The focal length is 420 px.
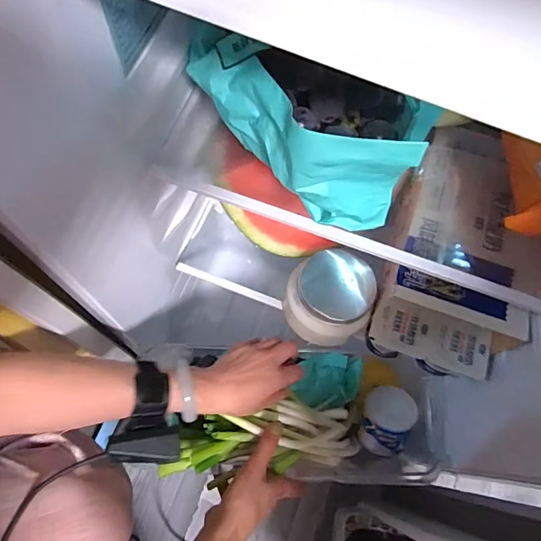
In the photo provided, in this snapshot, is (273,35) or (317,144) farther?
(317,144)

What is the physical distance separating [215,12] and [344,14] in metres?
0.051

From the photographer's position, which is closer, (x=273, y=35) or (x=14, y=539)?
(x=273, y=35)

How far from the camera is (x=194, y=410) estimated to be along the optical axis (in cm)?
42.9

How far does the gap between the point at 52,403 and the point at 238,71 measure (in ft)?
1.028

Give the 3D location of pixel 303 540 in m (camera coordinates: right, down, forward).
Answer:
(0.053, 0.449, 0.681)

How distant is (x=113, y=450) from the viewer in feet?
1.238

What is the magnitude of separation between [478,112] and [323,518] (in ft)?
2.375

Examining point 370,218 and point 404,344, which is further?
point 404,344

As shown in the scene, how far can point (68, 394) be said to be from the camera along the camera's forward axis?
361mm

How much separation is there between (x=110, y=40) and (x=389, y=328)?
36.5cm

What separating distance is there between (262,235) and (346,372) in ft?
0.737

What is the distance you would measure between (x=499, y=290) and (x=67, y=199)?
0.324 m

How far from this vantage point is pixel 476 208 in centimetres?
45.3

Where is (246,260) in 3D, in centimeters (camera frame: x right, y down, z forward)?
(-4.5, -1.7, 75.8)

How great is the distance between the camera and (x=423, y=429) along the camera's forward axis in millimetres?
532

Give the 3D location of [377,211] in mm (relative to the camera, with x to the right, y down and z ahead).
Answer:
(77, -43, 319)

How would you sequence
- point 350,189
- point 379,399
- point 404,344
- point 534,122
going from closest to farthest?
point 534,122, point 350,189, point 404,344, point 379,399

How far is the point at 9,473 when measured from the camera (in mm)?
378

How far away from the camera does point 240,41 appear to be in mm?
290

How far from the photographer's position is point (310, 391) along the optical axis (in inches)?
21.33

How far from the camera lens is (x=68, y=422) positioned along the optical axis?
37.1 cm

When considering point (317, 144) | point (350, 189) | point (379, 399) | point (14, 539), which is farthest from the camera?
point (379, 399)
